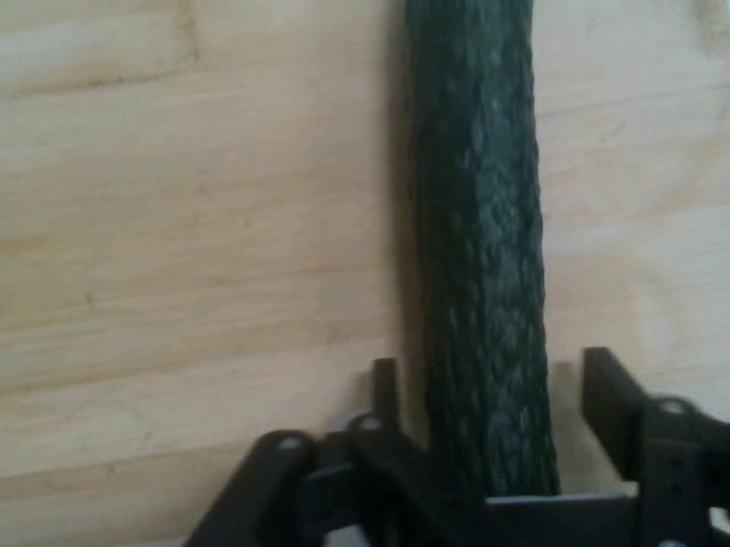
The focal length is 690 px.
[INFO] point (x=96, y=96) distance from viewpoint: 21 centimetres
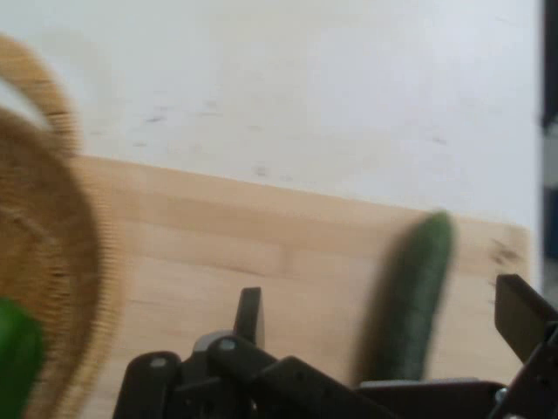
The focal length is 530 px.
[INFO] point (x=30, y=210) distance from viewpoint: 36 centimetres
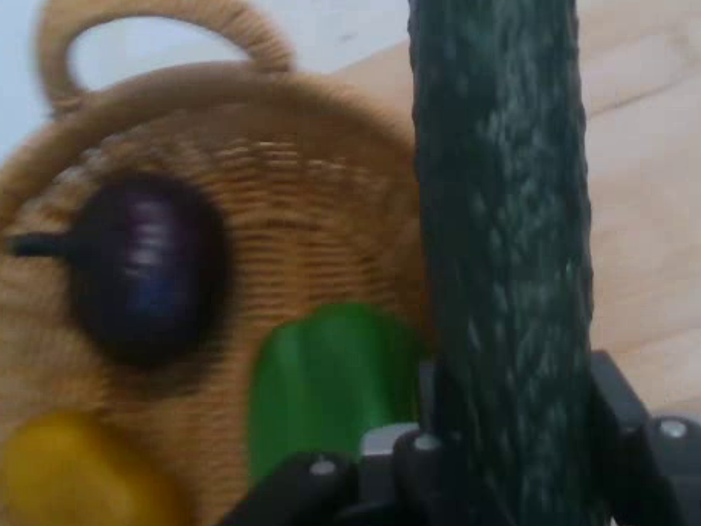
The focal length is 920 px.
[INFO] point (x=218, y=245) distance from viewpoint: 38 centimetres
